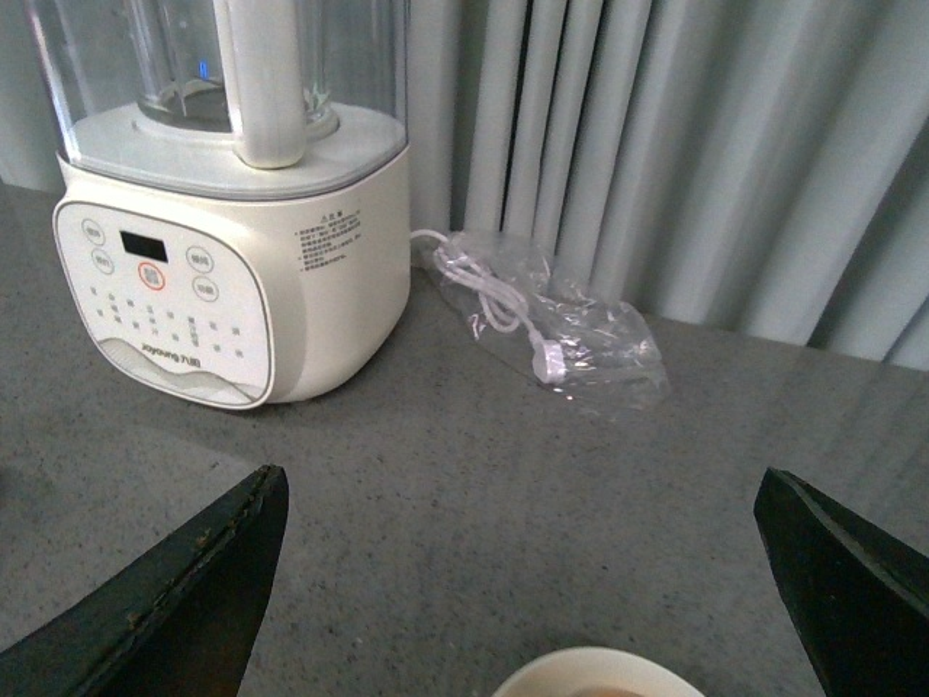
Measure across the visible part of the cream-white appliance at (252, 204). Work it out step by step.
Real span ≈ 21.6 cm
Edge pixels: (58, 204), (407, 204)
Apparent span = 407 - 58 = 349 px
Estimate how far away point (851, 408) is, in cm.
48.8
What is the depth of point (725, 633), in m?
0.31
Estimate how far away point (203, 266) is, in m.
0.33
